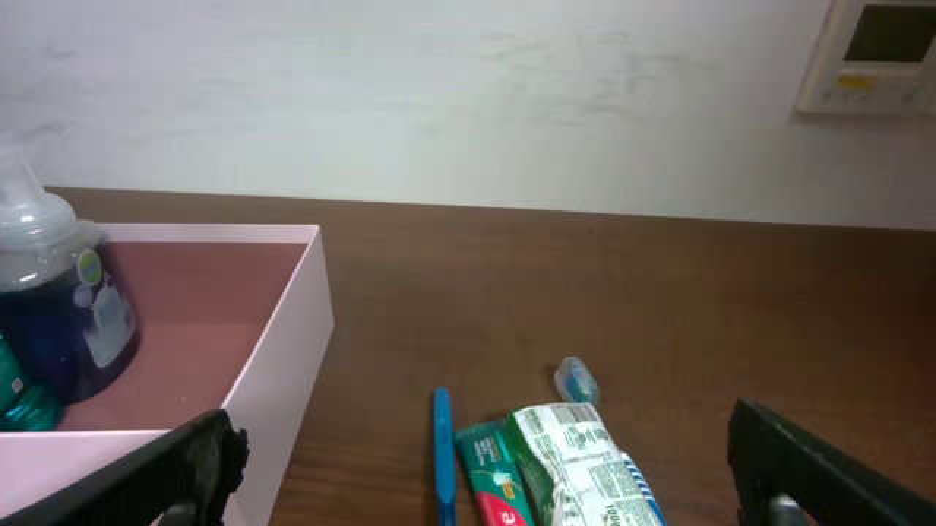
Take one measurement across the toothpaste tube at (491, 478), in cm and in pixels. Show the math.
True span ~ 2.6 cm
Opposite edges: (470, 485), (517, 471)
Apparent span = sqrt((517 - 470)**2 + (485 - 471)**2) = 49 px
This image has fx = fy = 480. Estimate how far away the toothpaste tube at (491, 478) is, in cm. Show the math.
Depth = focal length * true span / apparent span = 480 * 2.6 / 49 = 25.5 cm
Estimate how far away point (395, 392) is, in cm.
33.4
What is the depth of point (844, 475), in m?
0.065
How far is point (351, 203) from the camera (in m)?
0.630
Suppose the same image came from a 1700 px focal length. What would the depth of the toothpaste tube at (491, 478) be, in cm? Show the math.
Depth = focal length * true span / apparent span = 1700 * 2.6 / 49 = 90.2 cm
